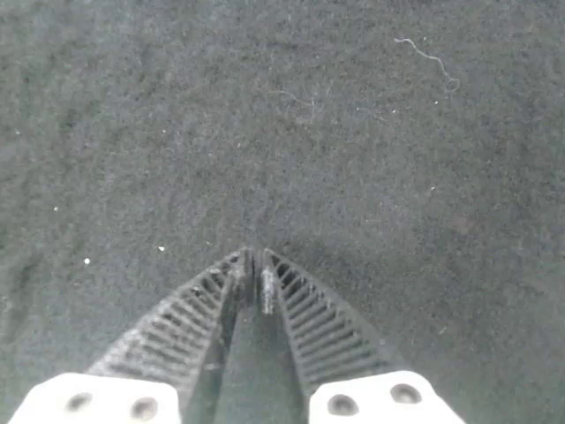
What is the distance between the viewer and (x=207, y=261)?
0.153m

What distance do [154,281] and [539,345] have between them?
0.486 ft

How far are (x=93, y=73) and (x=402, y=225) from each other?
0.135 m

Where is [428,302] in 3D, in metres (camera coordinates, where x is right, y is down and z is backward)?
(0.057, 0.036, -0.153)

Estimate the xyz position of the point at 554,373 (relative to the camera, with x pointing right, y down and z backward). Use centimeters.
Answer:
(10.5, 6.3, -15.2)

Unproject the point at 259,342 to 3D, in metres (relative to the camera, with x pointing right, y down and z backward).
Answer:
(-0.007, 0.048, -0.145)

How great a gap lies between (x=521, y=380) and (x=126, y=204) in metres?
0.164

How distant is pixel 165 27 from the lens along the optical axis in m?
0.161

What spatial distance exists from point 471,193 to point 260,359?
10.3cm

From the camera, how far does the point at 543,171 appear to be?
15.9cm

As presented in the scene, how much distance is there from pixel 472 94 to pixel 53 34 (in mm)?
169

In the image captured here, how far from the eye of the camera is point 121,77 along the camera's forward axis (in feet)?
0.522

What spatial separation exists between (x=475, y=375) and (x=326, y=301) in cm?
8.5

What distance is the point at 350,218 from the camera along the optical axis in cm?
15.5

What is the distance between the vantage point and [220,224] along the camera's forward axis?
0.154 meters

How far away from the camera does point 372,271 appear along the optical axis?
0.152 meters

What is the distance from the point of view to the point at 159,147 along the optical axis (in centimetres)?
15.7

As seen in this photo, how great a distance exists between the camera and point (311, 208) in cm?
15.5
